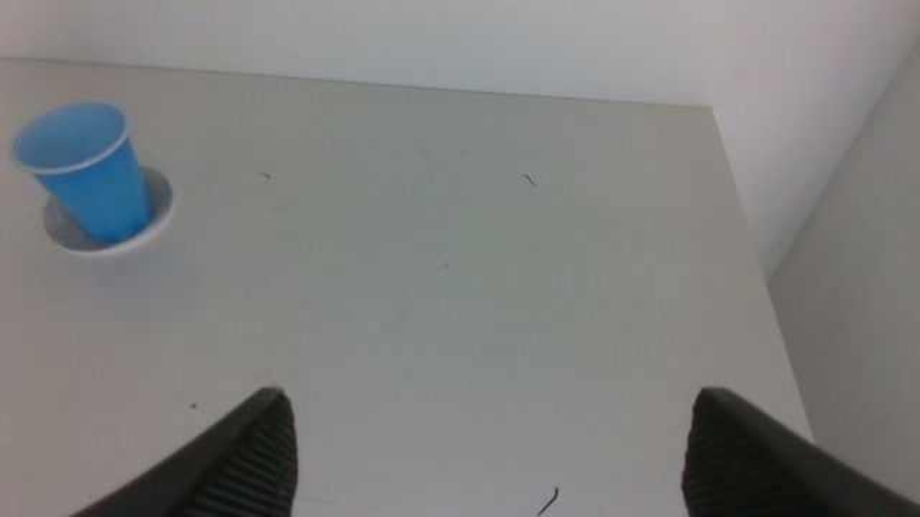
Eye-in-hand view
fingertip-to-blue cup near (x=72, y=145) distance - 40.8 centimeters
